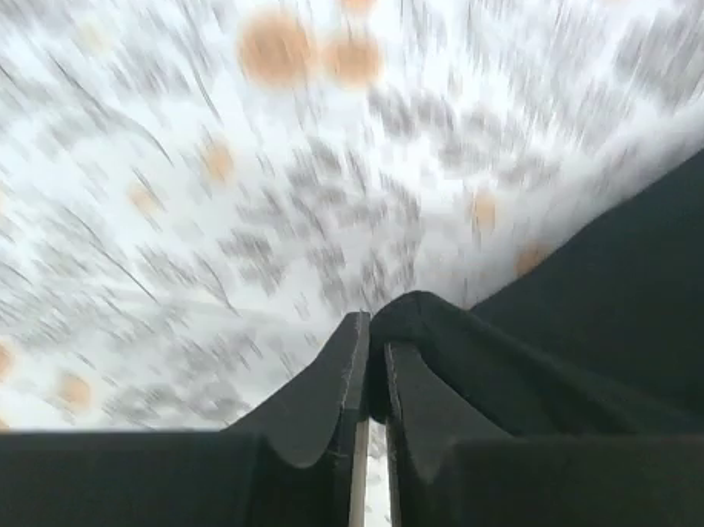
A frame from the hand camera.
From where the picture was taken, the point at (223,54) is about 0.316 meters away.
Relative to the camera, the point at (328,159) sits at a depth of 0.312 meters.
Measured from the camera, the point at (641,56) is 0.325 meters away.
